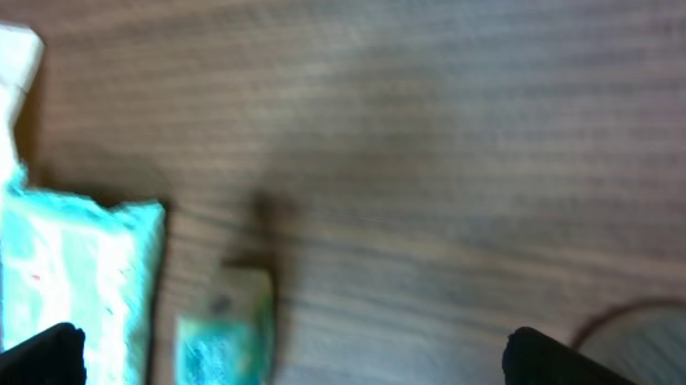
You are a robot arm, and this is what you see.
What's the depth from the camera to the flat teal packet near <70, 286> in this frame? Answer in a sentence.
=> Seen from the camera, the flat teal packet near <70, 286> lies at a depth of 7.4 in.
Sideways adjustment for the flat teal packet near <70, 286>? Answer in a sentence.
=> The lateral shift required before the jaws line up with the flat teal packet near <70, 286> is 4.2 in to the left.
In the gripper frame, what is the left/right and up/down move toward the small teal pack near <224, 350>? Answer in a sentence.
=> To line the gripper up with the small teal pack near <224, 350>, it should move 1.1 in to the left and 1.6 in down.
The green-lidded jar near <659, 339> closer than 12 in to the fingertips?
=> yes
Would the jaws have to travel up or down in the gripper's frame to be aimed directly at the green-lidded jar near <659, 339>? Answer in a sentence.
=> For pointing at the green-lidded jar near <659, 339>, the required vertical shift in the end effector's frame is down.
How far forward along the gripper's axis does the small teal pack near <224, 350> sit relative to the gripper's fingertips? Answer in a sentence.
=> The axial distance from the jaws to the small teal pack near <224, 350> is 1.5 in.
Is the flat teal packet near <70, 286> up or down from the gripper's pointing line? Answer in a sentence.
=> To aim directly at the flat teal packet near <70, 286>, the end effector must shift, in its own frame, down.
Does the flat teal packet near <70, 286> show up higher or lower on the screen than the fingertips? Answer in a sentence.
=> In the 2D image, the flat teal packet near <70, 286> appears higher than the fingertips.
